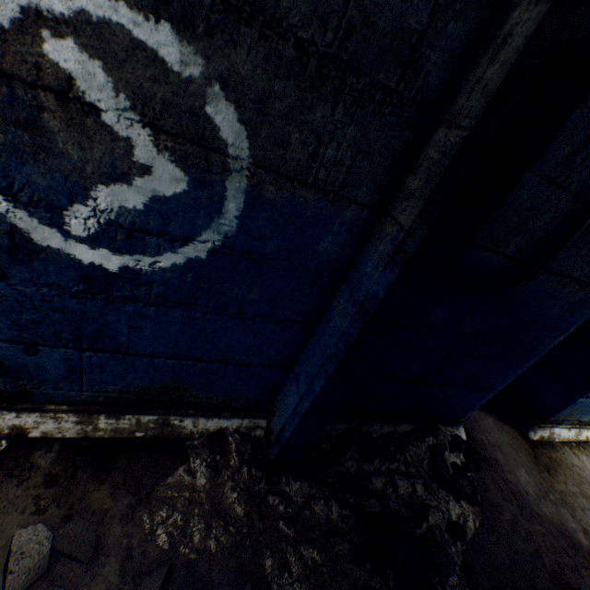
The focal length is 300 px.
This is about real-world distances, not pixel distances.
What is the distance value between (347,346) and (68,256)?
1.07m

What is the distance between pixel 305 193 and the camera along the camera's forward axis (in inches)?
41.6

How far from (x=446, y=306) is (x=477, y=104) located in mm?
1003

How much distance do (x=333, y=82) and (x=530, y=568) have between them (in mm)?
2995

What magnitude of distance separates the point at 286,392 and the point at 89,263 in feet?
3.81

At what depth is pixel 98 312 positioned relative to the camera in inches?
47.6

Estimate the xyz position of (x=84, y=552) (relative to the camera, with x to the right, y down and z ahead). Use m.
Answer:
(-0.88, 1.07, 1.23)

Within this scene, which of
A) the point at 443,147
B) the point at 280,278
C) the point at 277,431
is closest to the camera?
the point at 443,147

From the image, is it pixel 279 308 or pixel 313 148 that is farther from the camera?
pixel 279 308

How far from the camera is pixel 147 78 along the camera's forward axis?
786 mm

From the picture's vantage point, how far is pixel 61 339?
4.12ft

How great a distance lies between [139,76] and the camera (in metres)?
0.78

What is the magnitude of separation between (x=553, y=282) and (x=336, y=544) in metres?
1.81

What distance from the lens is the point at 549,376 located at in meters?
2.94

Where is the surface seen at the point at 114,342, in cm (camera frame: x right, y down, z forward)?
(-81, 21, 132)

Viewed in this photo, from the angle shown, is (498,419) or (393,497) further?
(498,419)

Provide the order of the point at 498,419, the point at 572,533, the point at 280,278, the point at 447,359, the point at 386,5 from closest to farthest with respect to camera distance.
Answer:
the point at 386,5
the point at 280,278
the point at 447,359
the point at 572,533
the point at 498,419

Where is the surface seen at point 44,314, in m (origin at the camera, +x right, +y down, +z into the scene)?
(-0.99, 0.08, 1.17)

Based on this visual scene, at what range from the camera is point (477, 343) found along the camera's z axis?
1853mm

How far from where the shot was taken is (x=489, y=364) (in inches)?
80.4

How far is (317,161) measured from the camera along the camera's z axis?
100cm

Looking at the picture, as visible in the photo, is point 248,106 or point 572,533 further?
point 572,533

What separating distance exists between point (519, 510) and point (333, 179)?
112 inches
